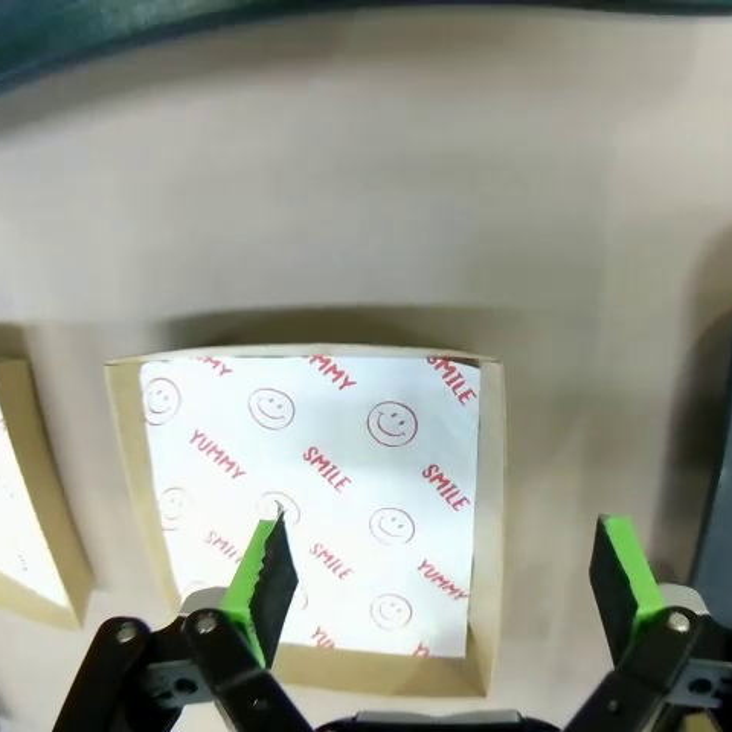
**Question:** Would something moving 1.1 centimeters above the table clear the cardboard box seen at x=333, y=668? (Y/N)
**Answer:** N

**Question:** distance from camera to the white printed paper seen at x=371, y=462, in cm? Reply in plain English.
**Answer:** It's roughly 20.2 centimeters from the lens.

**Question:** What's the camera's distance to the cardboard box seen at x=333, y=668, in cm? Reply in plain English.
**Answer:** It's roughly 22.1 centimeters from the lens.

